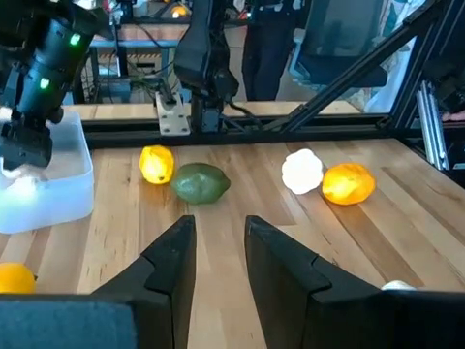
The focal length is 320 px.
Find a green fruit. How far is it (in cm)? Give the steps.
Position in the image: (200, 182)
Edge pixels: (183, 166), (216, 199)
Apparent size = sqrt((216 - 183)^2 + (199 - 166)^2) = 47 px
Real size ≈ 6.1 cm
Depth = focal length * real size / apparent size = 320 * 6.1 / 47 = 41.5 cm
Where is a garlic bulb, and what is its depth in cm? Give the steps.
Position in the image: (301, 169)
Edge pixels: (287, 157), (316, 186)
Apparent size = sqrt((316 - 287)^2 + (186 - 157)^2) = 41 px
Real size ≈ 5.6 cm
Depth = focal length * real size / apparent size = 320 * 5.6 / 41 = 43.7 cm
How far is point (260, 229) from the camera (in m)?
0.09
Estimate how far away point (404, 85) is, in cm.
53.8
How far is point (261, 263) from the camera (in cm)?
8.7
